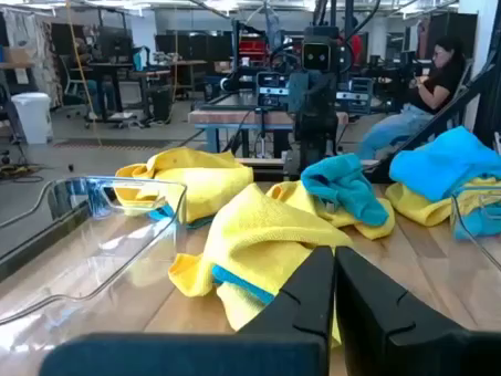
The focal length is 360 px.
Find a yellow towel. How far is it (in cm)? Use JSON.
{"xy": [413, 205], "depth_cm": 58.1}
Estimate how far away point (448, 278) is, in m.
0.42
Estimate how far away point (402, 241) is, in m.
0.51
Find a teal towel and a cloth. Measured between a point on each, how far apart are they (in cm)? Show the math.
Teal towel: pixel (435, 167), depth ≈ 57.1 cm
Cloth: pixel (336, 183), depth ≈ 53.1 cm
Offset across the image ≈ 16.3 cm
Depth offset = 57.1 - 53.1 = 4.0 cm
Straight-line distance = sqrt(offset across the image^2 + depth offset^2) = sqrt(16.3^2 + 4.0^2) = 16.8 cm
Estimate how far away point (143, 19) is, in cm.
420.7
